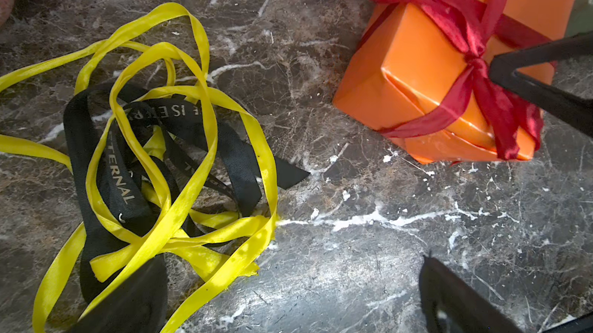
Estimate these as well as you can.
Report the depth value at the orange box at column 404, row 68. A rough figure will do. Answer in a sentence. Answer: Along the camera's viewing axis, the orange box at column 404, row 68 is 19 cm out.
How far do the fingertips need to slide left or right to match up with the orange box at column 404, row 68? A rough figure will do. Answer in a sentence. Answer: Seen from the wrist camera, the orange box at column 404, row 68 is offset from the fingertips by 8 cm right.
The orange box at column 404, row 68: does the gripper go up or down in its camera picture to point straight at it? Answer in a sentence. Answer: The gripper, to aim squarely at the orange box at column 404, row 68, must move in the image up.
